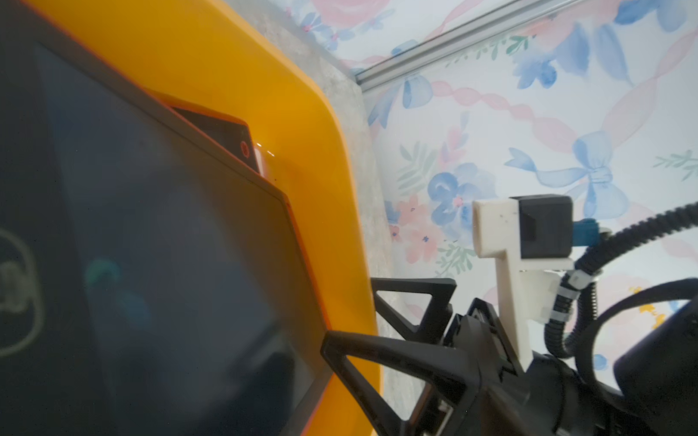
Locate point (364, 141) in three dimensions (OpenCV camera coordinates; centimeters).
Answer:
(2.7, -12.9, 53.8)

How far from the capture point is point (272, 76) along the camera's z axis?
19.5cm

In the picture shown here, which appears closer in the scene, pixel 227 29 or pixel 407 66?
pixel 227 29

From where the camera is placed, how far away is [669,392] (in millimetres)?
123

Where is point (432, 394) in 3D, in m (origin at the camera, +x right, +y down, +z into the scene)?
(0.041, 0.081, 0.138)

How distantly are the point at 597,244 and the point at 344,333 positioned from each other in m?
0.140

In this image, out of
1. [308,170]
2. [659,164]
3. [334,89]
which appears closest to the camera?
[308,170]

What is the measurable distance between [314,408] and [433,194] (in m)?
0.524

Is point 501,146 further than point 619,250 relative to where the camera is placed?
Yes

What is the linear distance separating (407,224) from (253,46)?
20.82 inches

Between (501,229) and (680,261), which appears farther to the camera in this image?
(680,261)

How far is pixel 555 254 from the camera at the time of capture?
0.152m

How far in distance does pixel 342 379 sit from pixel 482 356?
0.241 ft

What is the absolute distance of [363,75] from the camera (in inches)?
24.32

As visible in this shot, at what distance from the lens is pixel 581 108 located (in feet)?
1.710

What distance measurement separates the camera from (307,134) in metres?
0.233

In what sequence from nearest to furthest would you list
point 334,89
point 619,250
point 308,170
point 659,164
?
1. point 619,250
2. point 308,170
3. point 334,89
4. point 659,164

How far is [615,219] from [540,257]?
1.705ft

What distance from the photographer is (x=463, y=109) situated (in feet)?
1.931

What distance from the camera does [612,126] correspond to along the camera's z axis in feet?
1.668

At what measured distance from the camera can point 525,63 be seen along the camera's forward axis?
1.785 ft

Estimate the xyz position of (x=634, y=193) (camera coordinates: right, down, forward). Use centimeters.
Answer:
(48.8, -3.9, 50.5)

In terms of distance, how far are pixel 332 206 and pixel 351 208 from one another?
1.7 cm
